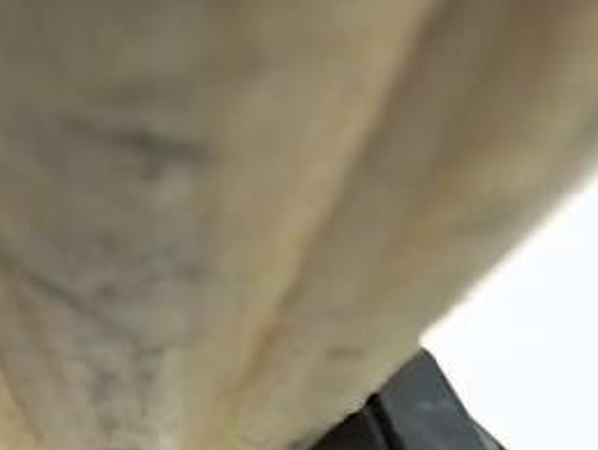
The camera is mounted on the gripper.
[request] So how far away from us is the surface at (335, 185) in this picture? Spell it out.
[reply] Forty-eight millimetres
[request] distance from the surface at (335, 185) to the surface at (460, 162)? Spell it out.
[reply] Seven millimetres
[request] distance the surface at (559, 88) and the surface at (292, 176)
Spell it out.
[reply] Fifteen millimetres
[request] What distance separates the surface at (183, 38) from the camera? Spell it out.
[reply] Thirty-seven millimetres
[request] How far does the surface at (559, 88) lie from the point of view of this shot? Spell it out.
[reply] Forty-four millimetres
